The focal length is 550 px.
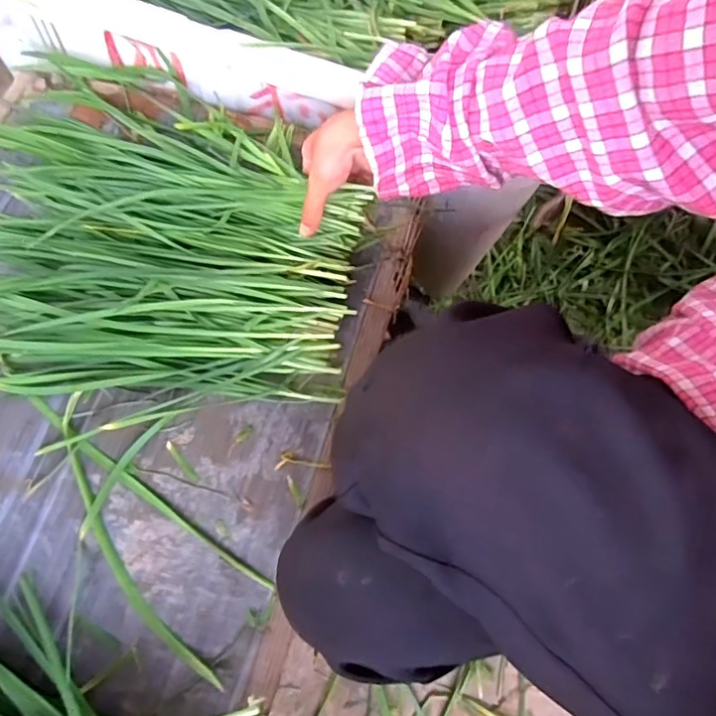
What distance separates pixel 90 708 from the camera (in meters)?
0.342

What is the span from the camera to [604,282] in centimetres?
80.6

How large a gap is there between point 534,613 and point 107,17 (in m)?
0.549

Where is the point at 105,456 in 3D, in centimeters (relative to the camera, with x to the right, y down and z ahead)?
(-19.5, 7.6, 40.8)

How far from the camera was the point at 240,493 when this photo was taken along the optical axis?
40.6cm

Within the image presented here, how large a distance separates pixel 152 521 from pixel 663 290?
72.1 centimetres

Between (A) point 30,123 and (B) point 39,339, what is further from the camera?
(A) point 30,123

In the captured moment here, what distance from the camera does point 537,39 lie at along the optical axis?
274 mm

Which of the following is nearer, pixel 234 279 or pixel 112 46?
pixel 234 279

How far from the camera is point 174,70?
1.700 feet

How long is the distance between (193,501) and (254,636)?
103mm

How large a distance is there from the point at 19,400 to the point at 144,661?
219 mm

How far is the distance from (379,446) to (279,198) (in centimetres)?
25.9

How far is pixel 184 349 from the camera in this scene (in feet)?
1.381

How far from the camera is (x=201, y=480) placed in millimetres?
406

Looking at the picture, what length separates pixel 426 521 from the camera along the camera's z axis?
23.8cm

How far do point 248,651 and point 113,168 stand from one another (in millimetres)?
406

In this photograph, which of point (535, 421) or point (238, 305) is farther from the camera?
point (238, 305)

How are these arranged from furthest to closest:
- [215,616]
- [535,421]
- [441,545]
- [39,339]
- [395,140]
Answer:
[39,339] → [215,616] → [395,140] → [441,545] → [535,421]

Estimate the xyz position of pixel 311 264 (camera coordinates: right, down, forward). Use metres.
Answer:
(-0.038, -0.072, 0.430)

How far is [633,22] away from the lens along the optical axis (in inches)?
9.64

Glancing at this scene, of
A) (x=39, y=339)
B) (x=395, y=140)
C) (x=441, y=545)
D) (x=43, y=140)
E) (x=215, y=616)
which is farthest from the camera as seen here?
(x=43, y=140)

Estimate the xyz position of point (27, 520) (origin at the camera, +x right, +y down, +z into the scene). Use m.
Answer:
(-0.247, 0.122, 0.390)
